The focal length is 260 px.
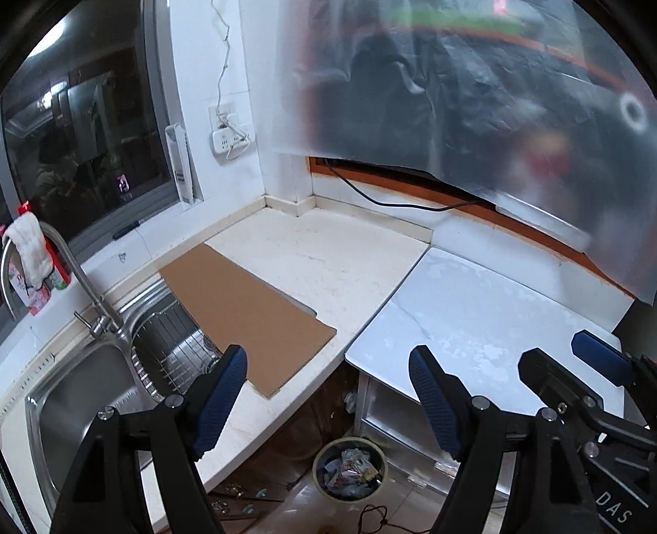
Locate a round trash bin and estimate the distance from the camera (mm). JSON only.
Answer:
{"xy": [351, 440], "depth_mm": 714}

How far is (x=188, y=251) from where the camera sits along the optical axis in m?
0.68

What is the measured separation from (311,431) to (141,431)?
605 mm

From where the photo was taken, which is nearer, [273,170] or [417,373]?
[417,373]

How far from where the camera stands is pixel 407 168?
549 mm

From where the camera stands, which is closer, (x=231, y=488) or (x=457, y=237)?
(x=231, y=488)

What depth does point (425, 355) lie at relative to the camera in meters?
0.10

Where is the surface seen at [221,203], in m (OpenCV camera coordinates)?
(-0.328, -0.199, 0.740)

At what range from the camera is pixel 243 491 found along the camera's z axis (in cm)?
37.1

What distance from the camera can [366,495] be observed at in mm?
581

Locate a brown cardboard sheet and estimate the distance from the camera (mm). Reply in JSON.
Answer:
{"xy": [250, 308], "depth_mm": 490}

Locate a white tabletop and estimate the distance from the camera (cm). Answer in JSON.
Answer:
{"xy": [474, 317], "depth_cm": 44.6}

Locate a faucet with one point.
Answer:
[91,289]

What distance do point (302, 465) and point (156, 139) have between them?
109.0 centimetres

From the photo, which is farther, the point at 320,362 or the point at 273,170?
the point at 273,170

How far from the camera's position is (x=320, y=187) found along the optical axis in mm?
788

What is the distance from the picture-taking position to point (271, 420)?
321 mm

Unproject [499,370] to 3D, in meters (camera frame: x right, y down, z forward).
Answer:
(0.293, 0.171, 0.349)

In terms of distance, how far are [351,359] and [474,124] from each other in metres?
0.48

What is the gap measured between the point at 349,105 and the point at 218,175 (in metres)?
0.43

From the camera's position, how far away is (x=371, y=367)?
0.39m

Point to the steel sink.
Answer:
(85, 397)
